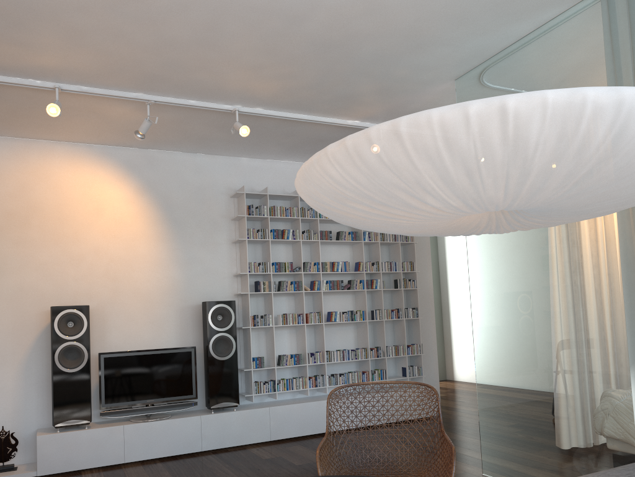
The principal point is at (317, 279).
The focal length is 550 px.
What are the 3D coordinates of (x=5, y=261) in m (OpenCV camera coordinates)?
(-2.60, -0.16, 4.57)

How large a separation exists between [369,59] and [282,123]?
4.11ft

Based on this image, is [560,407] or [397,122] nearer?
[397,122]

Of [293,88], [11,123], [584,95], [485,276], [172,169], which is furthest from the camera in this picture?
[172,169]

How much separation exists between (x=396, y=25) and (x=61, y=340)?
11.2 ft

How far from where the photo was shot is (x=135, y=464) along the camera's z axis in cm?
454

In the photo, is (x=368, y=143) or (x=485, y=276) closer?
(x=368, y=143)

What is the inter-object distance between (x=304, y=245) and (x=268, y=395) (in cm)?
159

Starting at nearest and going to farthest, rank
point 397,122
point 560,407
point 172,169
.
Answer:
1. point 397,122
2. point 560,407
3. point 172,169

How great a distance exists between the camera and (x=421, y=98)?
4271mm

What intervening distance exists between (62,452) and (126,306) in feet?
4.32

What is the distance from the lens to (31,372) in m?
4.58

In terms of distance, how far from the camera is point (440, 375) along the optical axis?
915cm

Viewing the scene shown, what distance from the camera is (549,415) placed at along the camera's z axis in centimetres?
325

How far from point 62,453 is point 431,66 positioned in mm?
3998

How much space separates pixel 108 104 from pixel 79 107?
23 centimetres

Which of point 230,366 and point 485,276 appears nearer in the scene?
point 485,276

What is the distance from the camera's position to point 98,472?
4342 mm

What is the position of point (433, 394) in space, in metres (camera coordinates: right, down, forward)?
(0.69, 0.68, 3.25)

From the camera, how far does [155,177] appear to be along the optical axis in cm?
517

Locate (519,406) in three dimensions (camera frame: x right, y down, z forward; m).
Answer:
(1.27, 0.80, 3.46)

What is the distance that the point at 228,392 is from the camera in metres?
4.97

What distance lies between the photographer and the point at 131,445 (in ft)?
14.9
